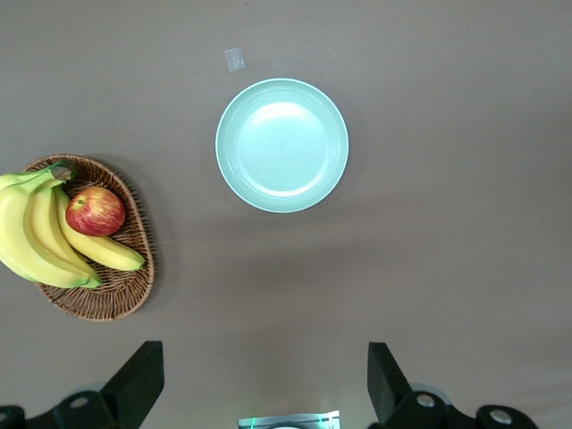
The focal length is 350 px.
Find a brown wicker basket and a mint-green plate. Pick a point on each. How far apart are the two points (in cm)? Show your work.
Brown wicker basket: pixel (121, 292), depth: about 58.6 cm
Mint-green plate: pixel (282, 145), depth: about 53.2 cm
Difference in the image plane: about 36.4 cm
Depth difference = 58.6 - 53.2 = 5.4 cm
Distance = sqrt(difference in the image plane^2 + depth difference^2) = sqrt(36.4^2 + 5.4^2) = 36.8 cm
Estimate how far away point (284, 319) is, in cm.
61.1
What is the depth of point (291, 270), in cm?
58.7
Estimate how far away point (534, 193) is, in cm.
55.1
